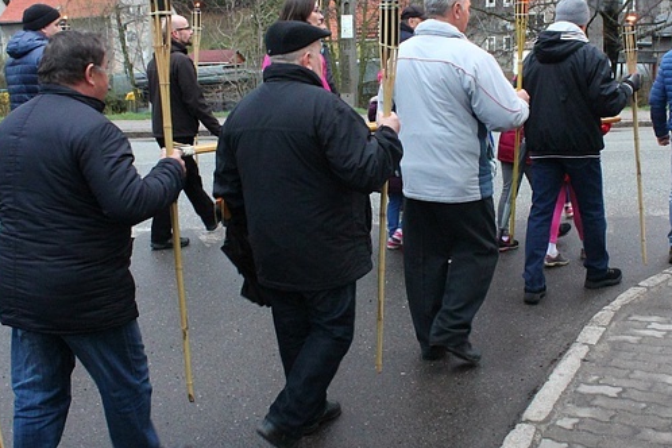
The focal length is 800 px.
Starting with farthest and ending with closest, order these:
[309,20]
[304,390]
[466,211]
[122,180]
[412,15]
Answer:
[412,15] → [309,20] → [466,211] → [304,390] → [122,180]

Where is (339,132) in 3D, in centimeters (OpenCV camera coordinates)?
(1, -37, 324)

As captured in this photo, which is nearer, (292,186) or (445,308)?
(292,186)

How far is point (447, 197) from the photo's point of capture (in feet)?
14.2

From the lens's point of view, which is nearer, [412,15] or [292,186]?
[292,186]

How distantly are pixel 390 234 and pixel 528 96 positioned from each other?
2481 millimetres

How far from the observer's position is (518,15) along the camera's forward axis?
19.4 feet

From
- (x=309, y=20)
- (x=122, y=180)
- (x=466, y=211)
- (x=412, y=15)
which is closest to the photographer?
(x=122, y=180)

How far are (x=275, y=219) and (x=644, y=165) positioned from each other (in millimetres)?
9492

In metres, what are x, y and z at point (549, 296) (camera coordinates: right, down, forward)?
(1.53, 0.52, 5.71)

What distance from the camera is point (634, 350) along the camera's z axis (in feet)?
14.9

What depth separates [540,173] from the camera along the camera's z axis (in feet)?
18.2

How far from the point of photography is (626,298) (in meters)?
5.39

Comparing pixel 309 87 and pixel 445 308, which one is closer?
pixel 309 87

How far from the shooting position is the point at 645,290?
556 centimetres

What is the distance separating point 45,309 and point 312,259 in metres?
1.04

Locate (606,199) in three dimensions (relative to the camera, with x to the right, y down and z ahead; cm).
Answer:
(311, -28, 908)

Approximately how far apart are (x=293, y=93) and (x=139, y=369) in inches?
50.3

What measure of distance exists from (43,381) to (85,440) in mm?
792

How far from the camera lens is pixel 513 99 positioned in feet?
13.9

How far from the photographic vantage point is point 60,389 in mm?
3277

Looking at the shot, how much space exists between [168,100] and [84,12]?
34.9m

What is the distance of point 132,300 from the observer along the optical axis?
3.21 meters
